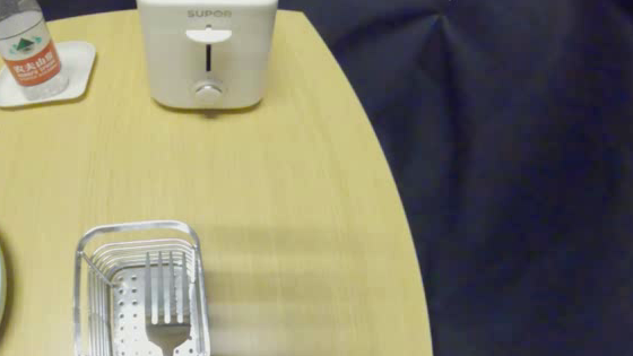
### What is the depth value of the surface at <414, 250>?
36.8 cm

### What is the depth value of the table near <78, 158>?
31.7 cm

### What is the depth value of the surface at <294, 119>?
42.5 cm

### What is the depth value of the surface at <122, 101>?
37.8 cm

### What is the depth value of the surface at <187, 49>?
29.8 cm

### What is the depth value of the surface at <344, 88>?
49.1 cm

